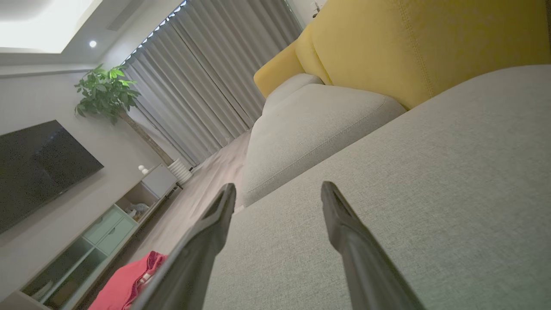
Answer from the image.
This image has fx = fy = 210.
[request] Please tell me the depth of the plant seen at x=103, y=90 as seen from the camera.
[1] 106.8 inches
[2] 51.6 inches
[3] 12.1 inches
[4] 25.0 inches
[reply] [1]
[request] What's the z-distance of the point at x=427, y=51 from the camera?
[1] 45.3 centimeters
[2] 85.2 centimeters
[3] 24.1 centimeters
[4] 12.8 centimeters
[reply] [1]
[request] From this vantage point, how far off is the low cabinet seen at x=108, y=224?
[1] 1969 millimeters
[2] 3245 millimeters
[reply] [1]
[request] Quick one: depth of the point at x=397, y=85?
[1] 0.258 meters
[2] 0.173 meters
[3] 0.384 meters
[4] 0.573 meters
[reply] [4]
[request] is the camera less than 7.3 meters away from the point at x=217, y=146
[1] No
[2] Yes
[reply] [2]
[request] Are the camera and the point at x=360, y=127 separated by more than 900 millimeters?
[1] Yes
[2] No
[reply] [2]
